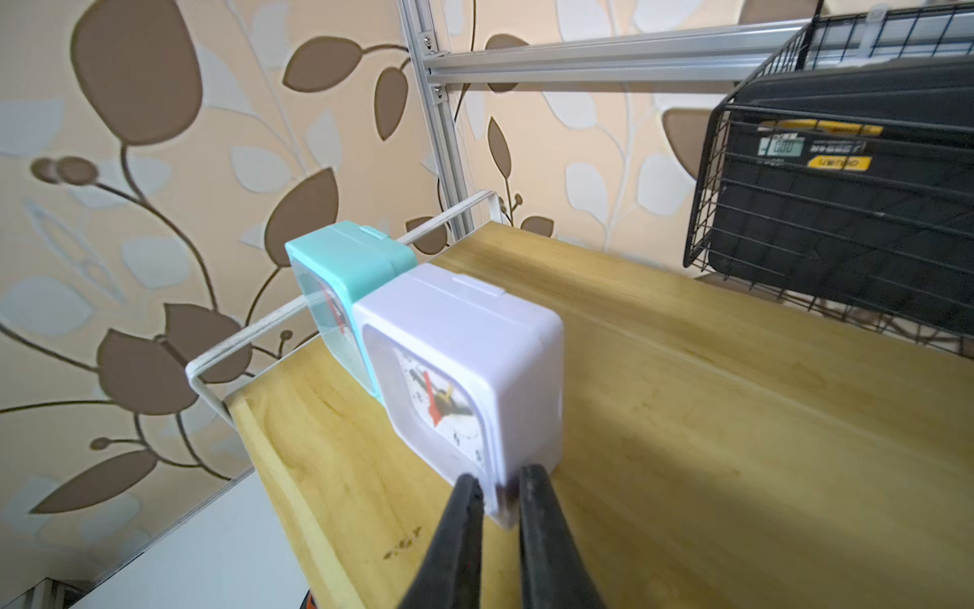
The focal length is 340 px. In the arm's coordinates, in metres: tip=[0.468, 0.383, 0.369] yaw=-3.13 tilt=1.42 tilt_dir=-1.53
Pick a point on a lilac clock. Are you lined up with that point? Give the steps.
Lilac clock: pixel (474, 337)
Going straight down, the gripper lands at: (497, 492)
Gap right in the picture ≈ -0.001 m
Gap up in the picture ≈ 0.018 m
Picture right, in the arm's axes = (cos(yaw), sin(yaw)) = (cos(-3.13), sin(-3.13)) = (-1.000, -0.012)
Picture up, in the arm's axes = (-sin(yaw), cos(yaw)) = (0.012, -1.000)
Move = gap right * picture right + gap up * picture up = -0.001 * (-1.000, -0.012) + 0.018 * (0.012, -1.000) = (0.001, -0.018) m
New position = tip + move = (0.468, 0.383) + (0.001, -0.018) = (0.469, 0.365) m
Length of the move = sqrt(0.001^2 + (-0.018)^2) = 0.018 m
Lined up (within 0.02 m)? 0.018 < 0.02, so yes
